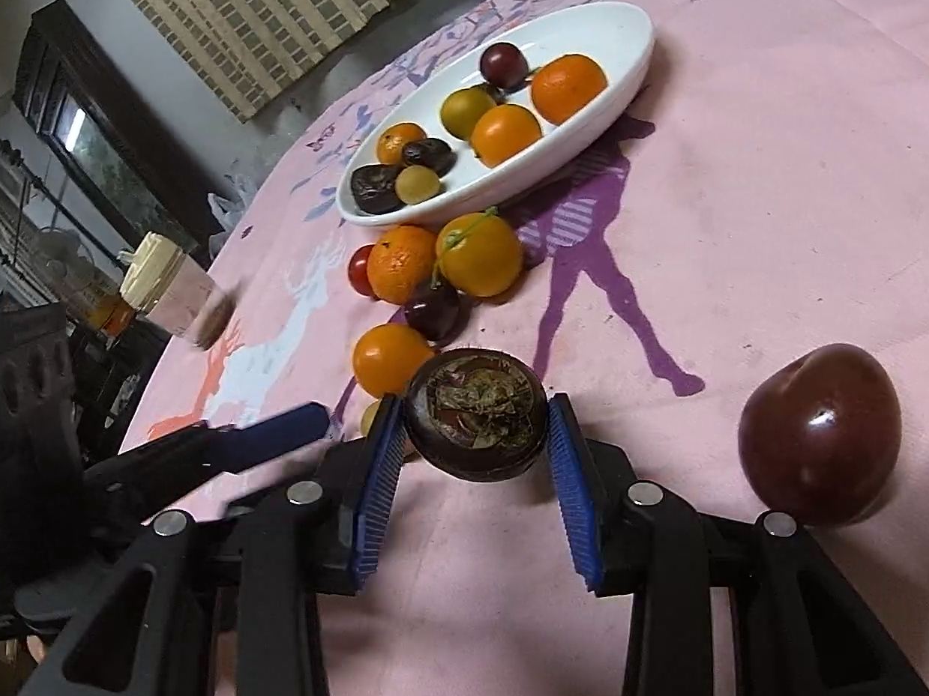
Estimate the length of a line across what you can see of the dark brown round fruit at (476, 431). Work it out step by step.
Physical span ≈ 3.5 cm
Edges: (476, 348), (476, 482)
Apparent span = 482 - 348 = 134 px
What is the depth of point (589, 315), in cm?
17.1
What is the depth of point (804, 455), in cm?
6.9
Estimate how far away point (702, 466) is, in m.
0.11
